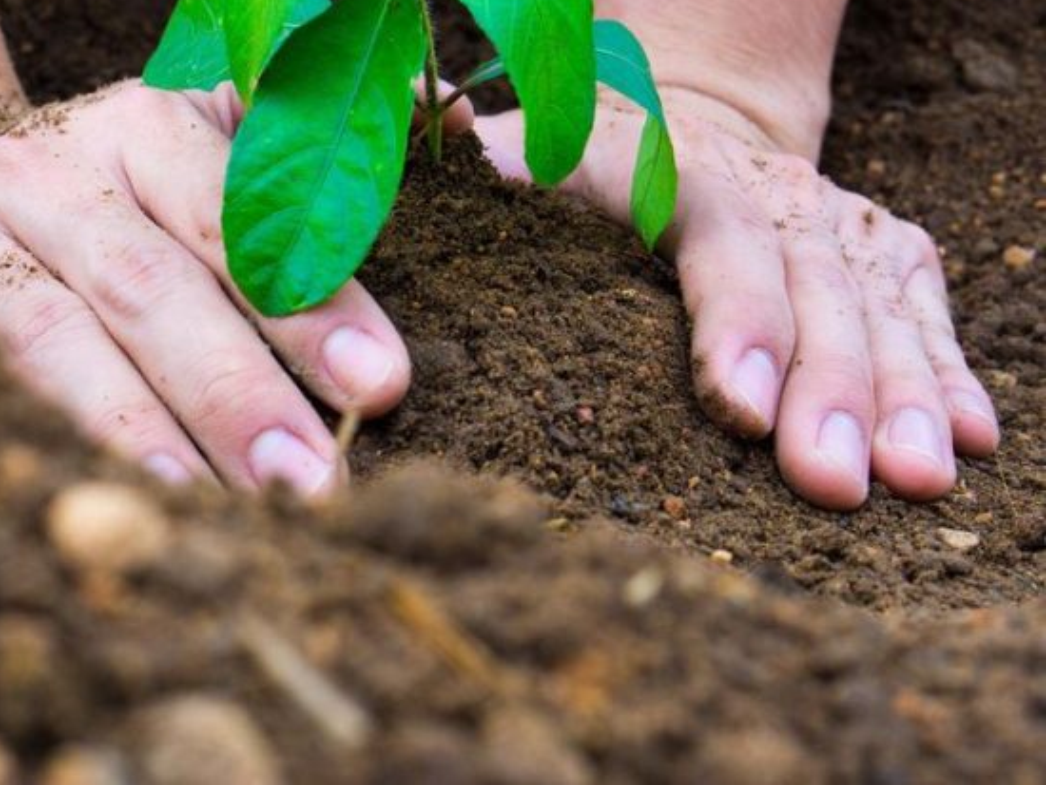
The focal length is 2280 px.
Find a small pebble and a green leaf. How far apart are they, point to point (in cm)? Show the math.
Small pebble: pixel (107, 527), depth ≈ 35.2 cm
Green leaf: pixel (326, 147), depth ≈ 49.1 cm
Gap in the image plane ≈ 7.4 cm
Depth gap = 49.1 − 35.2 = 13.9 cm
Distance = √(gap in the image plane² + depth gap²) = √(7.4² + 13.9²) = 15.7 cm
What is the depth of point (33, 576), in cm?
34.5
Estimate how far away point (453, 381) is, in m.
0.518
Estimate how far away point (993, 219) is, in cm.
68.2
